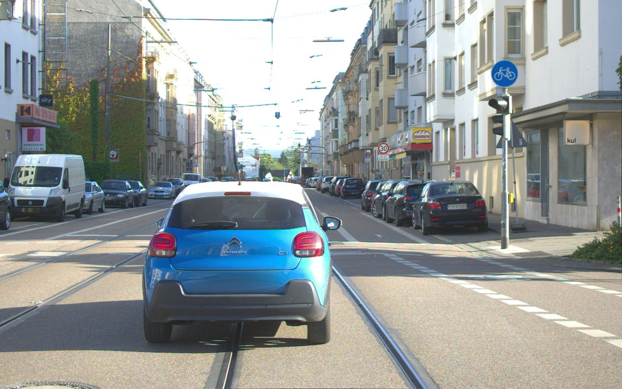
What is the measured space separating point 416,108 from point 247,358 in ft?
210

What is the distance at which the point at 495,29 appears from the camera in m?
39.2

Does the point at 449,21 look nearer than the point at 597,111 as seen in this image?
No

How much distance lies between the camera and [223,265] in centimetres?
929

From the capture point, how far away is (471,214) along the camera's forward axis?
30244mm

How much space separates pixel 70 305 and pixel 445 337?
16.9ft

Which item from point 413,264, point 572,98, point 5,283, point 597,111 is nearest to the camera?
point 5,283

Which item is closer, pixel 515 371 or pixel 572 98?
pixel 515 371

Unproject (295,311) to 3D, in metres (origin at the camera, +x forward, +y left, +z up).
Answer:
(9.24, 0.11, -0.99)

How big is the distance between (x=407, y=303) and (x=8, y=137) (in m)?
36.1

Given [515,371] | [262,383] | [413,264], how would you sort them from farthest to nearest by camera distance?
[413,264]
[515,371]
[262,383]

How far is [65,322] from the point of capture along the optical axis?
11.9 meters

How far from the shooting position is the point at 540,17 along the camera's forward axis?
35.3 m

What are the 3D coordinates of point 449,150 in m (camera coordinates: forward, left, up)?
(58.47, -7.38, 2.11)

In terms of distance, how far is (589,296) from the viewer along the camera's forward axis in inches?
589

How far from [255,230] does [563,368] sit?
110 inches

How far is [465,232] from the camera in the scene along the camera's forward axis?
104 feet

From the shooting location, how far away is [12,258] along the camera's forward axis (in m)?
21.9

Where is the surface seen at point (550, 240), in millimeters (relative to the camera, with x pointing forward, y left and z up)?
(26284, -5728, -1165)

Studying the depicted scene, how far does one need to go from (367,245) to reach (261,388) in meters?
17.5

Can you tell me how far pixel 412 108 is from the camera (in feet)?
244

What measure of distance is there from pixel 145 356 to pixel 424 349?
8.28ft

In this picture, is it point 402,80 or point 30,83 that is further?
point 402,80
